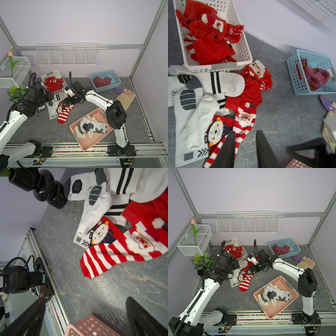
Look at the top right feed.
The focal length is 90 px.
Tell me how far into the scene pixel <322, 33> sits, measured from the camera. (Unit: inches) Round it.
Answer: about 19 in
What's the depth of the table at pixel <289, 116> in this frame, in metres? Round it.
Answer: about 0.45 m
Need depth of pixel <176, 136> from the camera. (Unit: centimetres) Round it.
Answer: about 24 cm
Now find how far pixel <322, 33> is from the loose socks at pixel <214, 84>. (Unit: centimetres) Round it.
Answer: about 55 cm
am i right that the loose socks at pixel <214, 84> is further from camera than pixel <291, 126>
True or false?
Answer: false
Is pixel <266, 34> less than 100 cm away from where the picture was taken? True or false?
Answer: true
